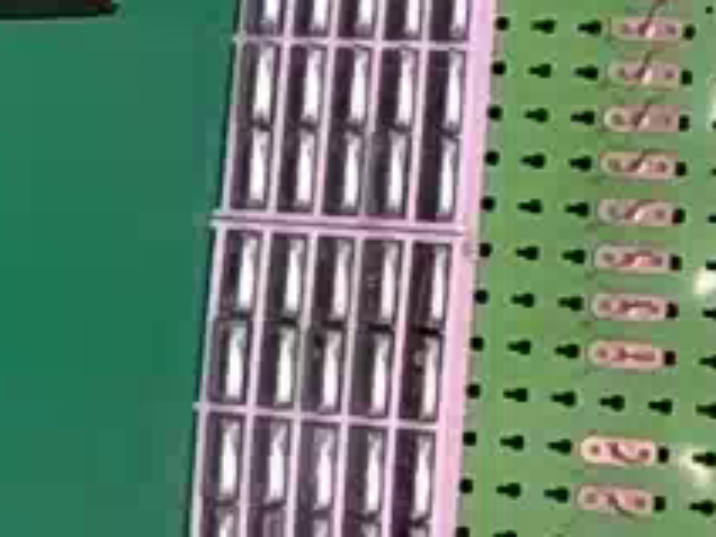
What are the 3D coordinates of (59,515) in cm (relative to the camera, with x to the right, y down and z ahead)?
(-19.2, 16.1, 50.3)

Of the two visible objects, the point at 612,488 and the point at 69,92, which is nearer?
the point at 69,92

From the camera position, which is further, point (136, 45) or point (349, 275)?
point (349, 275)

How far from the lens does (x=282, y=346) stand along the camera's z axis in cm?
64.6

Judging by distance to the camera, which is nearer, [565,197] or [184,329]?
[184,329]

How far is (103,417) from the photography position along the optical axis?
1.775 ft

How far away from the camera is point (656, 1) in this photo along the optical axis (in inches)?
29.59

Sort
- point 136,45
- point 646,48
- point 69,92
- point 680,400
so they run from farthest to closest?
point 646,48 → point 680,400 → point 136,45 → point 69,92

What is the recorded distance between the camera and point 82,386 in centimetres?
51.7

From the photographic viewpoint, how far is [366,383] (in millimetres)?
628

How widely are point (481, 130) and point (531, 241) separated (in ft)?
0.424

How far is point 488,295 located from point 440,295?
0.165 meters

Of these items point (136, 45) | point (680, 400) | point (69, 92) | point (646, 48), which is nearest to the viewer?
point (69, 92)

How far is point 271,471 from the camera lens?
0.639 meters

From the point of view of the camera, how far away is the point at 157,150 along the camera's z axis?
0.586m

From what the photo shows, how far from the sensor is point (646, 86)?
2.443 ft

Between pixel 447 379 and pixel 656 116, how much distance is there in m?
0.367

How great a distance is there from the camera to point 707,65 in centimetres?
73.1

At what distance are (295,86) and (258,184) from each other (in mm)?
94

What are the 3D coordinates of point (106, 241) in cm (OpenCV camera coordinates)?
(-16.9, -1.8, 53.5)

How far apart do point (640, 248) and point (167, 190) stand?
18.03 inches

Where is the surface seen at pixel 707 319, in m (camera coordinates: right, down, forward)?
(0.357, 0.051, 0.702)
